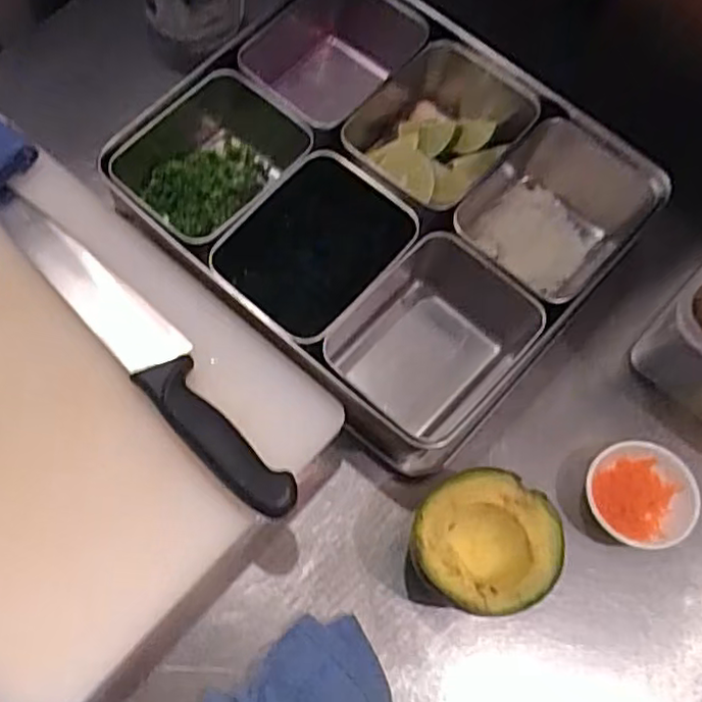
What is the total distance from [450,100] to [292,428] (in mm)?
326

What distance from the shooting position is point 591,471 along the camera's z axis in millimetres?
512

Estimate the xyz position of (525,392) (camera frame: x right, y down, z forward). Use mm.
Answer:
(126, 38, 545)

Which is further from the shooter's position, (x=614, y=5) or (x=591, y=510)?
(x=614, y=5)

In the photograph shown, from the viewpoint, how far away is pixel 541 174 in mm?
605

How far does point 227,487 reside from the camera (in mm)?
413

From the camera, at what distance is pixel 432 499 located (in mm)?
444

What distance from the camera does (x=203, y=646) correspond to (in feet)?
1.372

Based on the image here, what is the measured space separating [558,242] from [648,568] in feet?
0.841

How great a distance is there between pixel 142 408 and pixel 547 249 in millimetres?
346

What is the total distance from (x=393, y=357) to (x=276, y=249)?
0.407ft

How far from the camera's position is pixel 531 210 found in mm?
587

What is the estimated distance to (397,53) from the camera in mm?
612

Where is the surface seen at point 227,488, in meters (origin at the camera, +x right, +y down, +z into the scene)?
(-0.083, 0.091, 0.413)

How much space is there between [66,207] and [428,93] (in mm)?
314

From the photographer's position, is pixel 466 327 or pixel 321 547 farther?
pixel 466 327

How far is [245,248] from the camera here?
0.525 metres

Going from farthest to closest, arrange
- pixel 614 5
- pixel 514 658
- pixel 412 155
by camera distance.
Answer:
pixel 614 5
pixel 412 155
pixel 514 658

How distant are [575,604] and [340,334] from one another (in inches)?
9.92

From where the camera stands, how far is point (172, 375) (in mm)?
434

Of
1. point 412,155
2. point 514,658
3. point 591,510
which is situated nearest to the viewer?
point 514,658

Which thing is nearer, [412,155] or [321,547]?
[321,547]

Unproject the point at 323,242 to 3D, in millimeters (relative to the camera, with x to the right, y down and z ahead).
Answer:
(-28, -79, 535)
